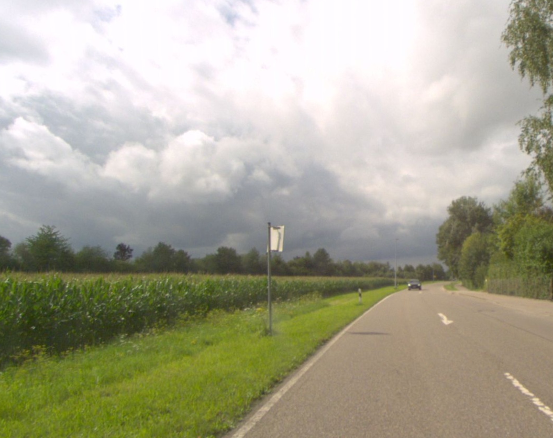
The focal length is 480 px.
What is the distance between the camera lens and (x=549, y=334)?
10806mm

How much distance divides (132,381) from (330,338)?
5.13 m

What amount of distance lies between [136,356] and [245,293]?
16077 mm

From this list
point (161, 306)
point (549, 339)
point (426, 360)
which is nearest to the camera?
point (426, 360)

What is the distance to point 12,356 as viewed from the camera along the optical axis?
11748mm

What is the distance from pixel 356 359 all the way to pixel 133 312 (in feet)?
31.4

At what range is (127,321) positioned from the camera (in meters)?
16.2

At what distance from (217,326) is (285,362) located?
8.41m

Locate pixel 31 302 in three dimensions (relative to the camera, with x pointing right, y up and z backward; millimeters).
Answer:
(-5328, -1965, -12347)

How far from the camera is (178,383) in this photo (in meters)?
8.30

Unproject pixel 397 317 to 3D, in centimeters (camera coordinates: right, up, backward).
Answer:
(480, -382, -1788)

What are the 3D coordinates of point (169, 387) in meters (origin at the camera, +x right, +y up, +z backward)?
(-1.60, -2.68, -7.93)

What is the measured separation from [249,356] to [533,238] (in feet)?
62.3

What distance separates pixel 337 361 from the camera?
903cm

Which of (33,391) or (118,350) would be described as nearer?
(33,391)

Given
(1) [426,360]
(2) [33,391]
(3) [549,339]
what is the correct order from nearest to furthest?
(2) [33,391] < (1) [426,360] < (3) [549,339]

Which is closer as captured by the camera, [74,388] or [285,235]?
[74,388]

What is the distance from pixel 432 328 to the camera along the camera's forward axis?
13.4m

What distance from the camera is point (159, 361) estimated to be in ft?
34.5

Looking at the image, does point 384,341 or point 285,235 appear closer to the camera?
point 384,341

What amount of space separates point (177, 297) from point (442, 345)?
39.3 feet

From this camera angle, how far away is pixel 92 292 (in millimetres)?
14522

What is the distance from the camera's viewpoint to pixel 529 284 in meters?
26.0
